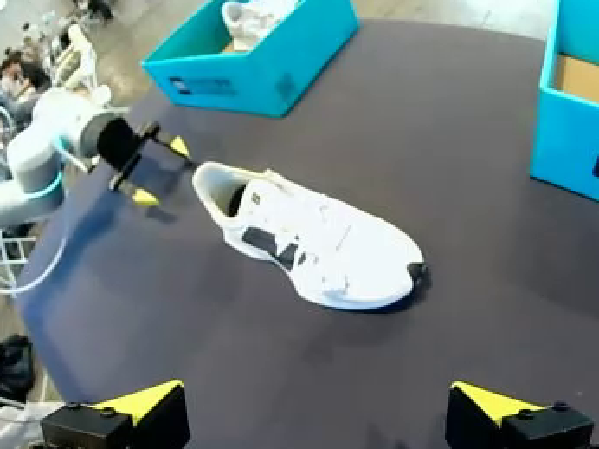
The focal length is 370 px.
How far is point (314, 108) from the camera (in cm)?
58.4
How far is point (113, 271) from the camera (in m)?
0.594
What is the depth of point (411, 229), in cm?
42.5
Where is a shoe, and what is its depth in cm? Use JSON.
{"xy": [312, 238], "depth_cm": 37.9}
